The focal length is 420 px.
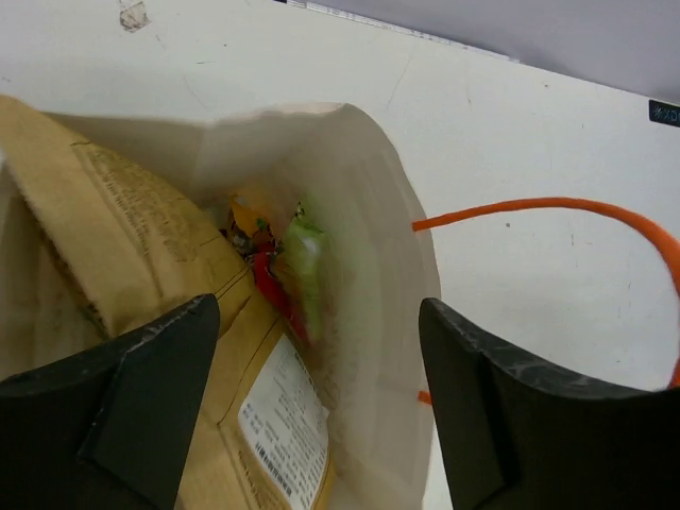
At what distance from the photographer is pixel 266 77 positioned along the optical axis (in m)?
0.43

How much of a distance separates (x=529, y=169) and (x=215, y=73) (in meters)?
0.40

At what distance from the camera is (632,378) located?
592 millimetres

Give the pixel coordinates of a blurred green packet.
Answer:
[306,265]

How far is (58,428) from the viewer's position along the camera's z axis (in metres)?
0.07

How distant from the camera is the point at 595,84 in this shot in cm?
59.6

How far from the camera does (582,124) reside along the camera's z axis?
0.58 metres

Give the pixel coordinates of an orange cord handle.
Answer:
(553, 205)

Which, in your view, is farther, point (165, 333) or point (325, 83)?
point (325, 83)

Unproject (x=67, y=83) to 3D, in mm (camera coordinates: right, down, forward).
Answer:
(-236, -157, 367)

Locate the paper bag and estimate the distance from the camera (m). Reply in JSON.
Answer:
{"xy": [377, 239], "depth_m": 0.202}

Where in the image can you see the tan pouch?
(118, 227)

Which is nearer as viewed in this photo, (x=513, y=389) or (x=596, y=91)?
(x=513, y=389)

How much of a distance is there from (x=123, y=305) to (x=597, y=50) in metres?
0.63

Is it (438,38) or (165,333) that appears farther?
(438,38)

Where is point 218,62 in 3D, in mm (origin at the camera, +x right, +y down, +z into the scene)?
(-114, -197, 414)

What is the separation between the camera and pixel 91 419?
74 millimetres

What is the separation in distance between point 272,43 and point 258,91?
0.06 m

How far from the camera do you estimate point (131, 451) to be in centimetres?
8.8

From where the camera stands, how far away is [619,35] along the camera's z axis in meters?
0.50

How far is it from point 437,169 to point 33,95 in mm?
410
